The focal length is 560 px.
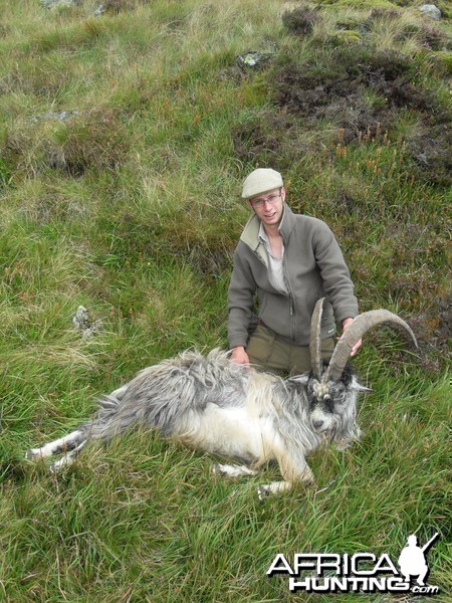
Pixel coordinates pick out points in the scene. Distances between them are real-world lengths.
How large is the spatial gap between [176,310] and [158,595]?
2648 millimetres

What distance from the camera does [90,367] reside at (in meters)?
4.35

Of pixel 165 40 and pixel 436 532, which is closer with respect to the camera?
pixel 436 532

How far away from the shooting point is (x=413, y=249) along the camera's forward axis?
17.9 feet

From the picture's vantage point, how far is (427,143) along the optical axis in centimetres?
639

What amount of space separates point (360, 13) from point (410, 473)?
8299 mm

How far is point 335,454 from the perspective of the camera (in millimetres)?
3777

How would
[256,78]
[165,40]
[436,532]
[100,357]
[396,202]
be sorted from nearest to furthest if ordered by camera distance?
[436,532]
[100,357]
[396,202]
[256,78]
[165,40]

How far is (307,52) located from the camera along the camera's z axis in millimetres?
7746

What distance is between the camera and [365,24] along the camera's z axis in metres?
8.84

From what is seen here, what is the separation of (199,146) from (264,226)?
2.57 m

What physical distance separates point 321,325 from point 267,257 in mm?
730

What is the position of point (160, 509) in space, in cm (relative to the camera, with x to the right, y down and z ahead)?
(-39, 123, 331)

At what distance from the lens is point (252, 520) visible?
3285 millimetres

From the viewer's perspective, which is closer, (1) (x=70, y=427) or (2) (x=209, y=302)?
(1) (x=70, y=427)

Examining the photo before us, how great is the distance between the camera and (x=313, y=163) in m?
6.18

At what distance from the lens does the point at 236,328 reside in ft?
15.4

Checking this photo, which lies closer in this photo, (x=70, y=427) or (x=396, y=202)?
(x=70, y=427)

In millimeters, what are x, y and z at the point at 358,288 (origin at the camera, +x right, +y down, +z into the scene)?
(1218, -116, 5152)

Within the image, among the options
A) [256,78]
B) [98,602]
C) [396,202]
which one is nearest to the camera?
[98,602]

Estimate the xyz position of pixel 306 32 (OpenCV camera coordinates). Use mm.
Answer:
(1213, -4031, 8383)

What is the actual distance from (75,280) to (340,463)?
2.93 m

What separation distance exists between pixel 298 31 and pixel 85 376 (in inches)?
261
